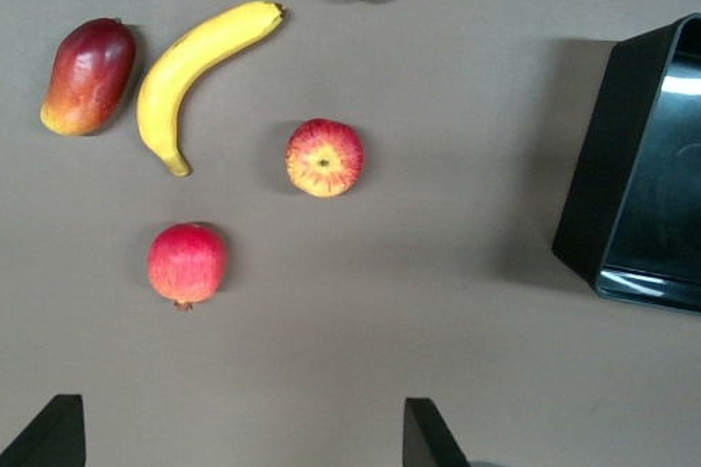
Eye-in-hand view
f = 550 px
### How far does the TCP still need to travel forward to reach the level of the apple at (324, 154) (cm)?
roughly 33.9 centimetres

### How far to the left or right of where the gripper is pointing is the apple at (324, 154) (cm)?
right by 5.2 centimetres

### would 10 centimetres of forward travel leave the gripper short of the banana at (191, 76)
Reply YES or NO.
YES

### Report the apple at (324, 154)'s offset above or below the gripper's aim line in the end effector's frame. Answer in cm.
up by 9.2 centimetres

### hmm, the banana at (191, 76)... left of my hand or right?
left

